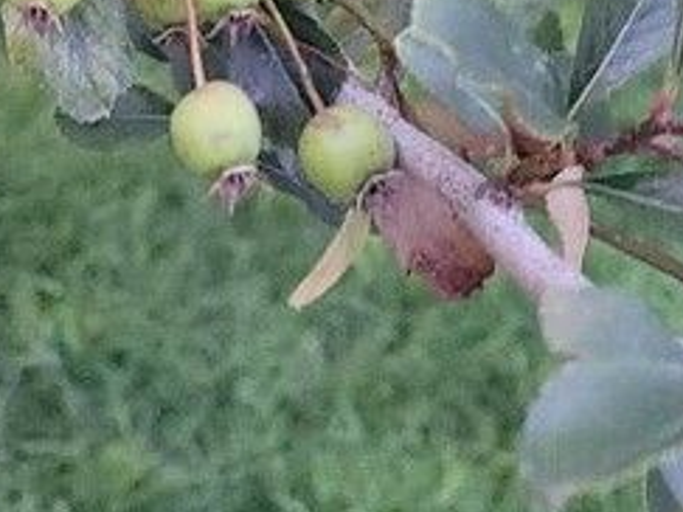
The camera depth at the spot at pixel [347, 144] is 37.0 cm.
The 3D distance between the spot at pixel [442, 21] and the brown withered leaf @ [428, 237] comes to 3.5 cm.
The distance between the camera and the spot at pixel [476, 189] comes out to 36.2 cm.
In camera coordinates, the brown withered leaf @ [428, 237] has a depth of 37.1 cm.
